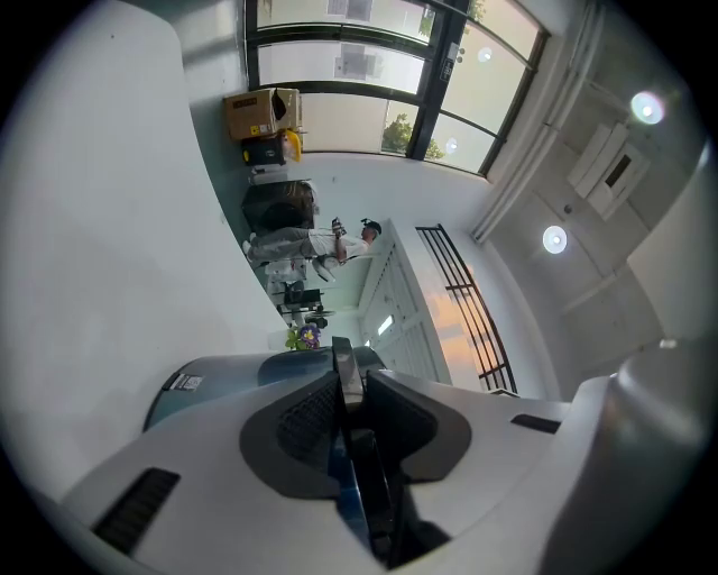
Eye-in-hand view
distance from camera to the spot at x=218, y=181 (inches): 46.9
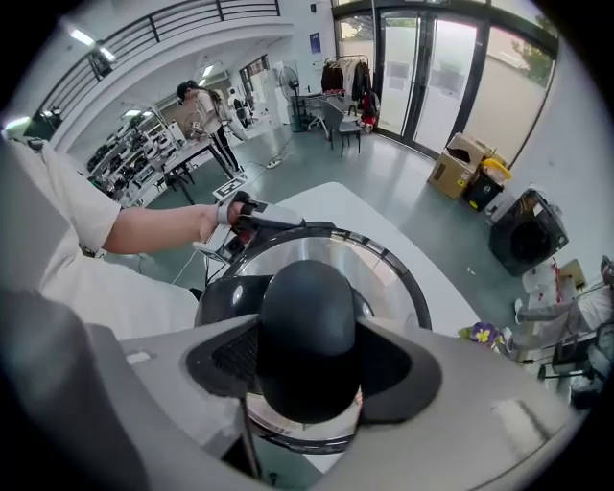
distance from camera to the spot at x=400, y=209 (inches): 57.1
